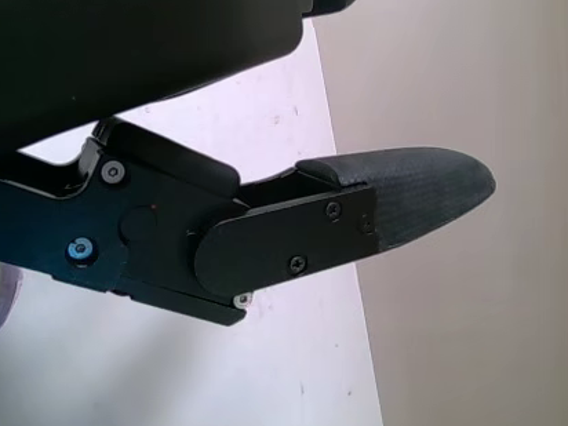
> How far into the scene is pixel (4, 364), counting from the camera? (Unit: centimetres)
Around 22 cm.
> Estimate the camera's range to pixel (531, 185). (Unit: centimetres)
Around 59 cm.
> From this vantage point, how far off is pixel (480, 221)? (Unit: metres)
Around 0.62 m.
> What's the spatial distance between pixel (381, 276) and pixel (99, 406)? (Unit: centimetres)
Around 47 cm.
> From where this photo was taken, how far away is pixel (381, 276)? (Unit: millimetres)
Around 689 mm.
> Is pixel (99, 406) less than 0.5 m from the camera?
Yes.
